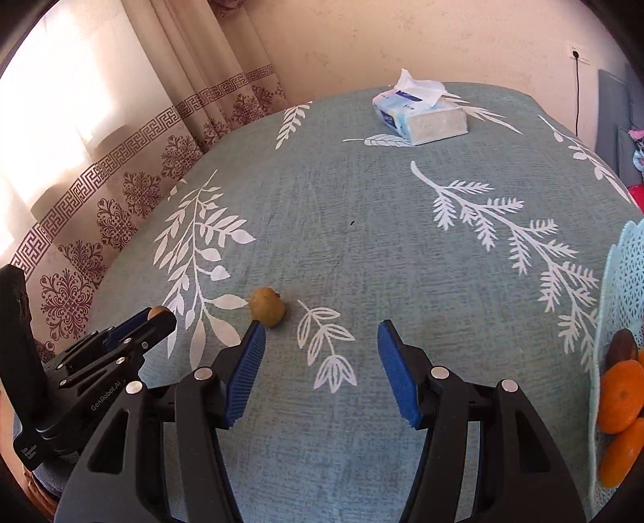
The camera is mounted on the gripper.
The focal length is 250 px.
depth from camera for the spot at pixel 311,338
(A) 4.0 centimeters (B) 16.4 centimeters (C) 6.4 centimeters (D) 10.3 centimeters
(B)
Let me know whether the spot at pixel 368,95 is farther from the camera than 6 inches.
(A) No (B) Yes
(B)
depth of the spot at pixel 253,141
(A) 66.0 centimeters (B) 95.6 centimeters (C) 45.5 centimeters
(C)
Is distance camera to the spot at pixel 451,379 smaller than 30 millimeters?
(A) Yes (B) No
(B)
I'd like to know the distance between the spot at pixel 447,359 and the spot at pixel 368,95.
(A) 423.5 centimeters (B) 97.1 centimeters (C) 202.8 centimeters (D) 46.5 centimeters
(D)
